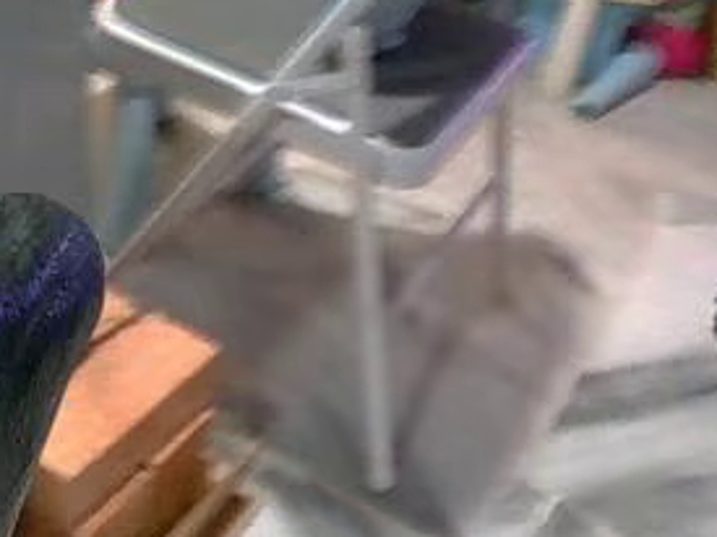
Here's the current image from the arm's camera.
Depth of the spot at pixel <6, 275> from the viewer?
[1] 8.6 centimetres [2] 4.6 centimetres
-> [1]
Distance between the spot at pixel <48, 327> and the spot at pixel <79, 535> please
[1] 43.2 centimetres [2] 85.4 centimetres [3] 21.9 centimetres
-> [2]
Please report the distance between the lens and the spot at pixel <535, 436>.
[1] 126.0 centimetres [2] 256.2 centimetres
-> [1]
Camera distance of the spot at pixel <48, 327>?
[1] 9.0 centimetres [2] 4.7 centimetres
-> [1]
Who's farther from the camera here, the spot at pixel <32, 207> or the spot at pixel <376, 82>?
[1] the spot at pixel <376, 82> [2] the spot at pixel <32, 207>
-> [1]
Estimate depth: the spot at pixel <79, 535>.
[1] 46.0 centimetres [2] 171.2 centimetres [3] 23.9 centimetres [4] 88.8 centimetres
-> [4]
need distance the spot at pixel <32, 207> to the spot at pixel <535, 436>
[1] 119.9 centimetres [2] 212.8 centimetres
-> [1]
